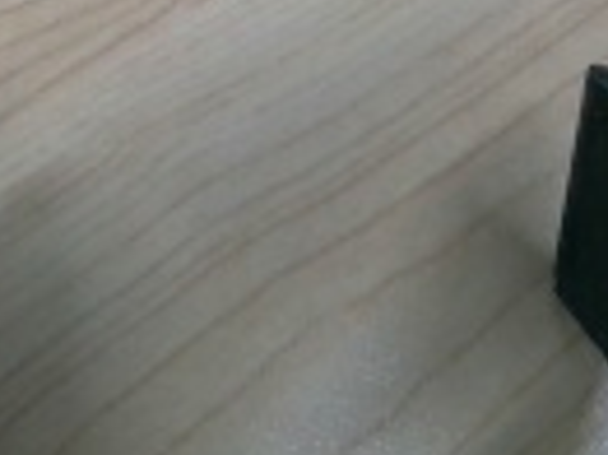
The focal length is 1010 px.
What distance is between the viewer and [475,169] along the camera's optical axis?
0.113m

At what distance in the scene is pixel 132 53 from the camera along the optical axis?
114mm

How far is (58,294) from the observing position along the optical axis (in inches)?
4.02

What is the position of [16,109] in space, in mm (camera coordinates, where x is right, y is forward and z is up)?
(-32, 109, 13)

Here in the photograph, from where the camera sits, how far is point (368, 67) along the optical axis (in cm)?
11.7

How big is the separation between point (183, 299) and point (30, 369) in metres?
0.017

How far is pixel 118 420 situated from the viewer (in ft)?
0.322

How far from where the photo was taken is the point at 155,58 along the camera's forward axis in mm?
114

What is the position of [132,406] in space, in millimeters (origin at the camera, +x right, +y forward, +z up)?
(-17, 99, -17)

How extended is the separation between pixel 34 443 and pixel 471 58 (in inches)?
2.55

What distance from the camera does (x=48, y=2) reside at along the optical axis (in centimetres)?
11.5

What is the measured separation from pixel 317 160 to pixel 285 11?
0.020 metres

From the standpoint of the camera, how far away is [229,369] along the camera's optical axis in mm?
101

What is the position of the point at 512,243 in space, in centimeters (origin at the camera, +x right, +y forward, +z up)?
(2.2, 11.0, -0.2)

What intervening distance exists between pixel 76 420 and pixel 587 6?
0.076 m

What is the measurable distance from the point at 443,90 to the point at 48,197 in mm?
46

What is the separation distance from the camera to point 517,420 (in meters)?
0.103

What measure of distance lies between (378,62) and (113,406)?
0.161ft
